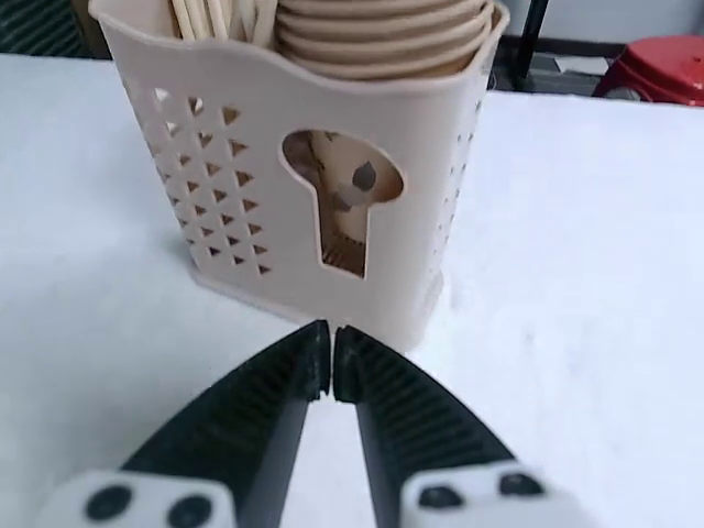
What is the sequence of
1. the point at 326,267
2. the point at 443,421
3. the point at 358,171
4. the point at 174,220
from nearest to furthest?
the point at 443,421 → the point at 358,171 → the point at 326,267 → the point at 174,220

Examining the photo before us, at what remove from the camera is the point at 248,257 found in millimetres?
256

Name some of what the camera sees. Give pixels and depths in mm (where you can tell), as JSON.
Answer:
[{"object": "cups", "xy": [380, 34], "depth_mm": 143}, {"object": "basket", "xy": [253, 186], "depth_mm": 213}, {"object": "red stool", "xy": [660, 68]}]

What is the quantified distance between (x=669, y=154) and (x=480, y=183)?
0.497 feet

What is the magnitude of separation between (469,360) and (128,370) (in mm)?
177

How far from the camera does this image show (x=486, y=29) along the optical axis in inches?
6.21

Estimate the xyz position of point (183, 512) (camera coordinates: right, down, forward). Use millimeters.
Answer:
(-23, 35, 70)

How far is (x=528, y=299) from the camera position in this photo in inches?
11.35

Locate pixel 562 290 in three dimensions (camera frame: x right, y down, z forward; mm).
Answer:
(126, 20, 292)

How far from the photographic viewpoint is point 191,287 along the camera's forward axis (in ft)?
0.967

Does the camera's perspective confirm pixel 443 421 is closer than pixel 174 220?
Yes

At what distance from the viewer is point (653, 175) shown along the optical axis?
36.1 cm

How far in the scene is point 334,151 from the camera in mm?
184

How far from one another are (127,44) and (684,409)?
0.296 m

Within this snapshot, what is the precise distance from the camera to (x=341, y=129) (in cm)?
16.9

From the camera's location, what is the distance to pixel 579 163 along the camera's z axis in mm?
371

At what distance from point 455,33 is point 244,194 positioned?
11.1cm

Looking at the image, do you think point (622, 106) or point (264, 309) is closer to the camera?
point (264, 309)
